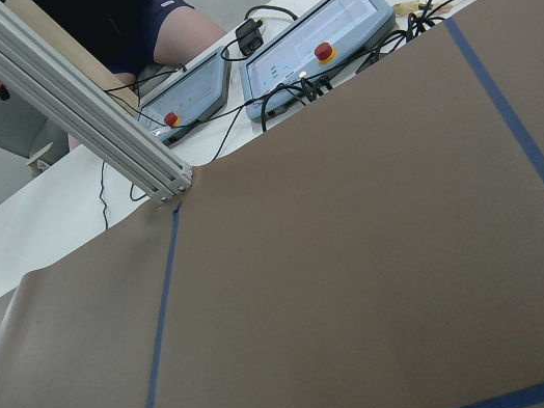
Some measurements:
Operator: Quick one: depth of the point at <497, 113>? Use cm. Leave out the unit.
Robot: 40
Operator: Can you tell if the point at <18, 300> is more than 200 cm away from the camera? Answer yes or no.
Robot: No
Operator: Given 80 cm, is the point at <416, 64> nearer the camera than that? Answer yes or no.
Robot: Yes
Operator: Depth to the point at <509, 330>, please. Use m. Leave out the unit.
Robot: 0.30
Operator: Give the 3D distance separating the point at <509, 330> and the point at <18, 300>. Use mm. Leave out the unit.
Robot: 763
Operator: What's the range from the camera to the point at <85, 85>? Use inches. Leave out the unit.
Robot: 22
